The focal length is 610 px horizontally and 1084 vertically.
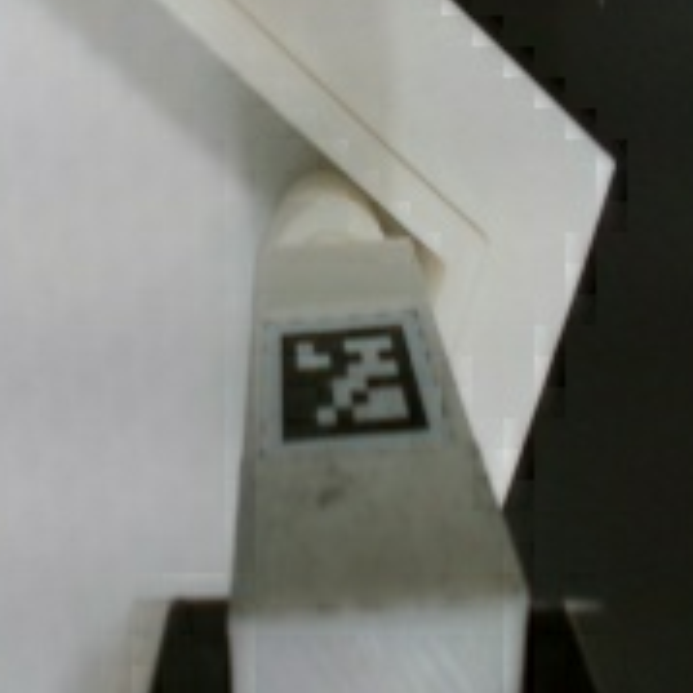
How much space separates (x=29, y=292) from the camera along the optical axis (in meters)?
0.152

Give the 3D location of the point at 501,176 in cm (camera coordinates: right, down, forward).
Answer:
(3.3, -2.0, 13.1)

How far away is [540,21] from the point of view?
155 millimetres

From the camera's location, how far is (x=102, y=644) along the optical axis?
169 millimetres

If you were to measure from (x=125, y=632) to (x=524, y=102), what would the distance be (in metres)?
0.129

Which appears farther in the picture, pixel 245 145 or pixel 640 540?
pixel 640 540

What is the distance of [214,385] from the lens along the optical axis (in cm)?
16.0

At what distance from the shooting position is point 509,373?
5.40 inches

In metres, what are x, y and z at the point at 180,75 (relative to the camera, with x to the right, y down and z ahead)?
(-0.041, -0.037, 0.147)

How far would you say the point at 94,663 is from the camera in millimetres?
170

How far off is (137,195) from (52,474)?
0.159ft

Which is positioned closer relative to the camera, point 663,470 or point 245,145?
point 245,145

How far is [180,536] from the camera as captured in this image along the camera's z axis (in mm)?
166

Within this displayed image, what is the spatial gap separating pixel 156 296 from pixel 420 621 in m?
0.109

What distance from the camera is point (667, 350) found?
6.77 inches

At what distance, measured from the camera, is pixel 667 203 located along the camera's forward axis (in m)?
0.165

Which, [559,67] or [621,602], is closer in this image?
[559,67]

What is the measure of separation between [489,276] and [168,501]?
9.1 cm

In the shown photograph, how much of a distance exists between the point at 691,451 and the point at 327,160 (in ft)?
0.372

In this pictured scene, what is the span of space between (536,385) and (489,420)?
0.44 inches

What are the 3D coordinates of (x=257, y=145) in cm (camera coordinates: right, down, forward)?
(-2.2, -2.8, 15.1)
